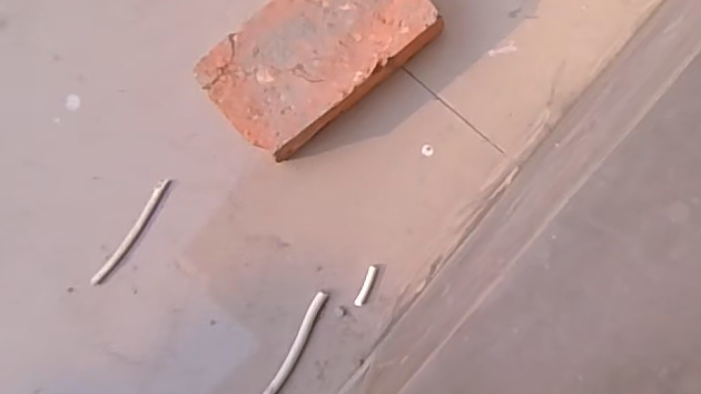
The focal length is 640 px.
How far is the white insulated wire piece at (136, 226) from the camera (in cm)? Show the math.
Opposite edges: (171, 179), (95, 285)
Physical size ≈ 11.7 cm
Apparent size = √((171 - 95)² + (285 - 179)²) = 130 px
Depth = focal length × physical size / apparent size = 640 × 11.7 / 130 = 57.6 cm
